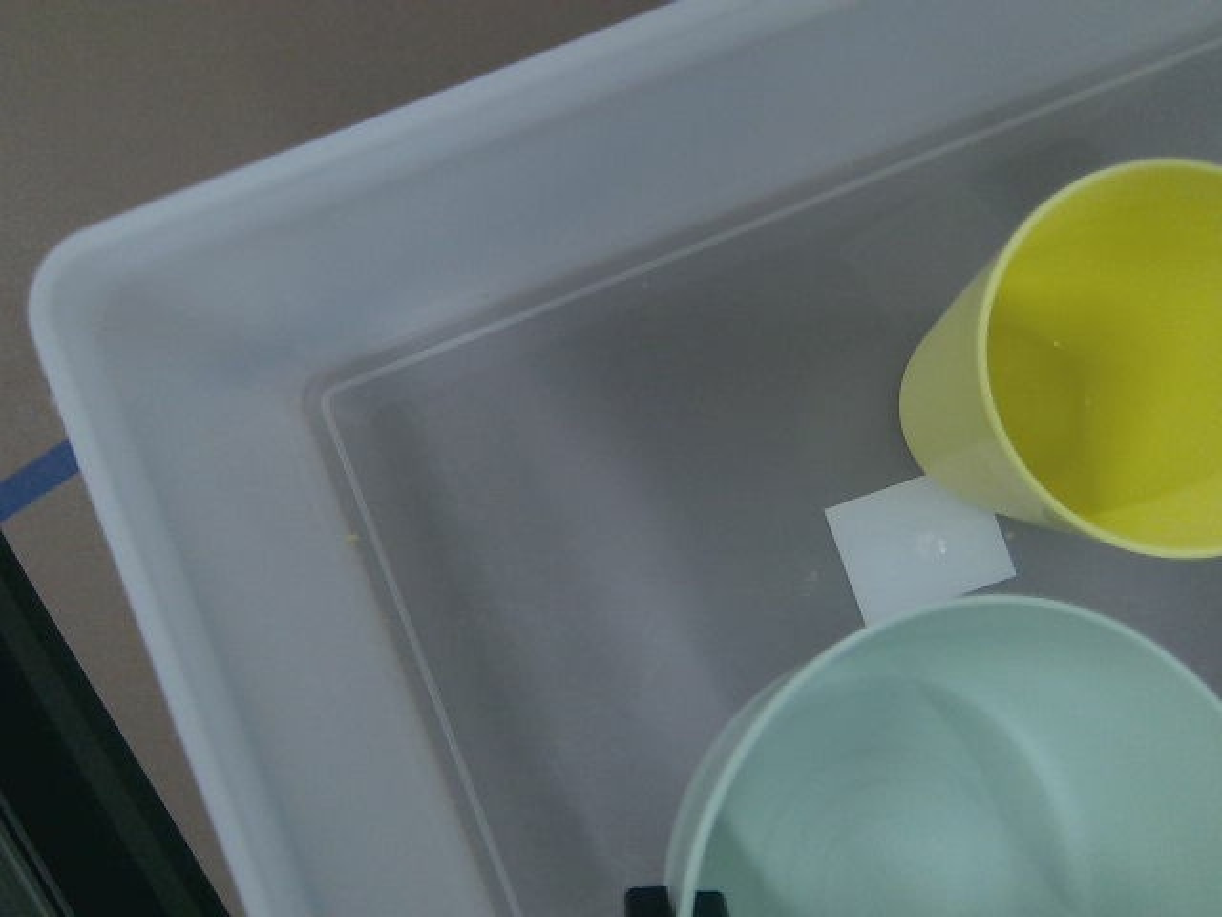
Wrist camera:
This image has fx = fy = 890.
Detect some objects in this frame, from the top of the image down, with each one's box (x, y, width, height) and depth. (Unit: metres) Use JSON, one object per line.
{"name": "white plastic bin", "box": [31, 0, 1191, 917], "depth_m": 0.255}
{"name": "yellow cup", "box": [899, 159, 323, 399], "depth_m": 0.252}
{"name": "white paper square", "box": [825, 478, 191, 147], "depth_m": 0.251}

